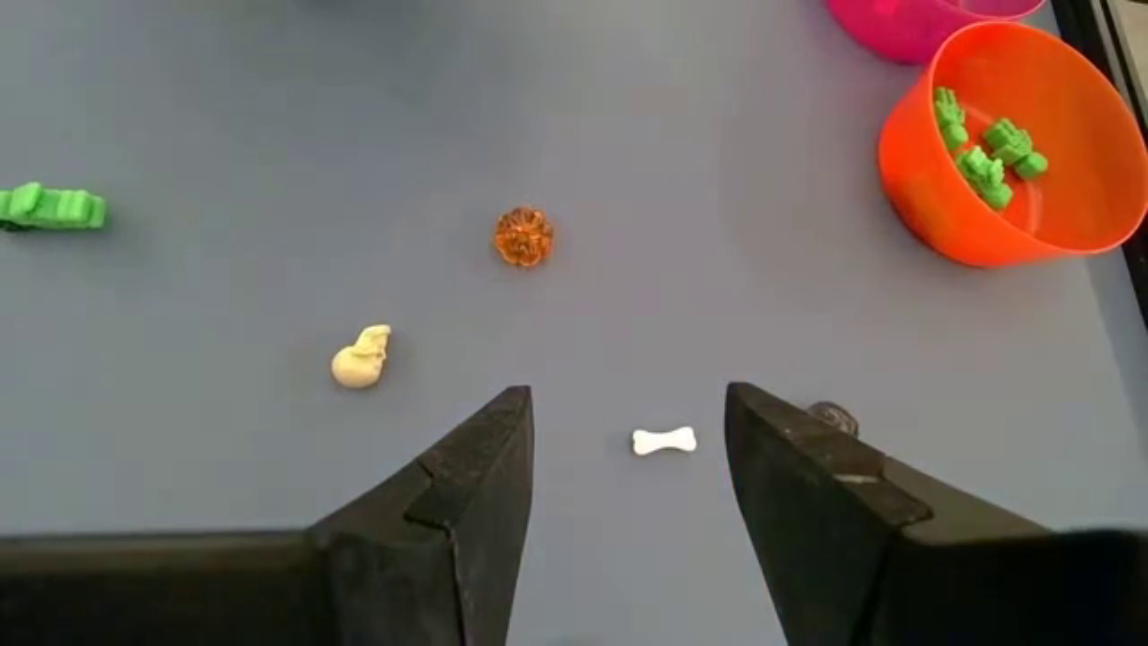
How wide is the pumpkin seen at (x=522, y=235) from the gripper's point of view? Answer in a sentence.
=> To grasp the pumpkin seen at (x=522, y=235), the gripper must open about 2.3cm.
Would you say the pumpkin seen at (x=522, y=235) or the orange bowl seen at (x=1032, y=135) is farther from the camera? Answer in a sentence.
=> As for the pumpkin seen at (x=522, y=235) and the orange bowl seen at (x=1032, y=135), the farther away is the orange bowl.
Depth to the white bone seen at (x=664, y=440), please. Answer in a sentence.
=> The camera is separated from the white bone seen at (x=664, y=440) by 22.2cm.
